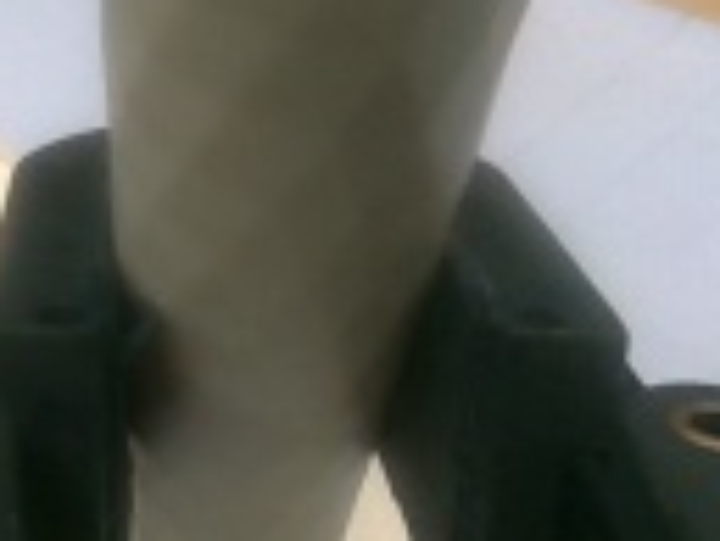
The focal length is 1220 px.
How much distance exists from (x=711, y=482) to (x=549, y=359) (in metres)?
0.012

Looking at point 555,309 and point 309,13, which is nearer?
point 309,13

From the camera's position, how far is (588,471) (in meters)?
0.079

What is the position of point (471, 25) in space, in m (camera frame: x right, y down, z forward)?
(0.006, -0.013, 0.066)

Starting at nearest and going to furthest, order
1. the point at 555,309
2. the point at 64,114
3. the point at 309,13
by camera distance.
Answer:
1. the point at 309,13
2. the point at 555,309
3. the point at 64,114

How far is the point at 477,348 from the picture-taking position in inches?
3.14

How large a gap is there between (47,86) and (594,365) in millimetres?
367

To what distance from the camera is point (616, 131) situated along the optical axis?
0.398 m

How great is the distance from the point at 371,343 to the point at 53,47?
0.380m

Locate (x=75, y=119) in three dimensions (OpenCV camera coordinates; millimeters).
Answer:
(-97, -51, 402)

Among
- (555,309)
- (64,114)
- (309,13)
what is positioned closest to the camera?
(309,13)

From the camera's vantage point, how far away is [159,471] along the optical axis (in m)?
0.096

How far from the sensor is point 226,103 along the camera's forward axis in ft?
0.219

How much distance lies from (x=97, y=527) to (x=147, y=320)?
0.58 inches

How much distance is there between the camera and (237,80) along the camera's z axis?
0.066m

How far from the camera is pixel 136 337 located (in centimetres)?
8.6

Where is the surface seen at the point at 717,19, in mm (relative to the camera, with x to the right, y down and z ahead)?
(130, -94, 475)

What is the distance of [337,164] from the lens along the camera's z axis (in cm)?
7.0

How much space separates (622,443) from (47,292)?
37 millimetres

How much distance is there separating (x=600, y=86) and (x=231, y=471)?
0.343 meters

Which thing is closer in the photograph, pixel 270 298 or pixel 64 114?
pixel 270 298

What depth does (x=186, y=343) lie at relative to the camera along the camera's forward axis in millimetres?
84
